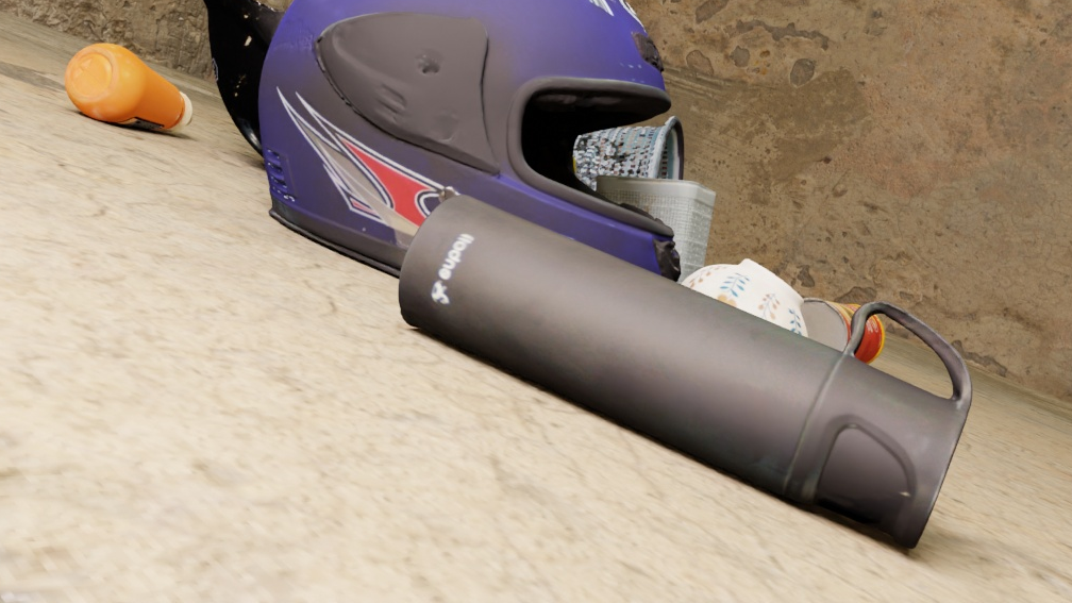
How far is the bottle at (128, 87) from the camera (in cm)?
89.0
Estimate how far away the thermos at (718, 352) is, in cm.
43.0
